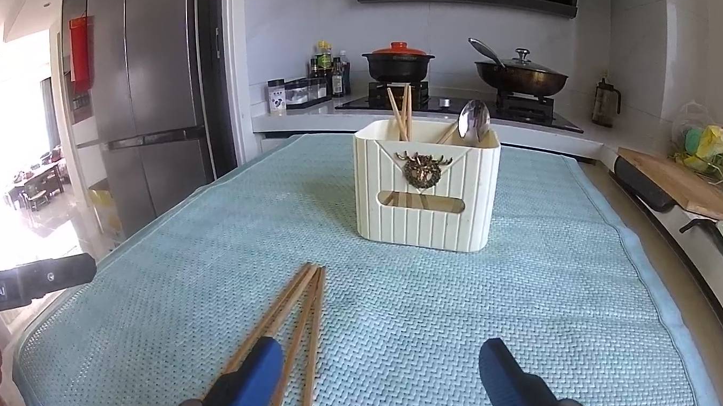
Prompt: If this photo were cut into a left photo and a right photo, which one, left or right, would the grey fridge at (153, 94) mostly be missing from?
Response: right

Prompt: Rotating the image by a half turn, which half holds the grey fridge at (153, 94), right or left?
Response: right

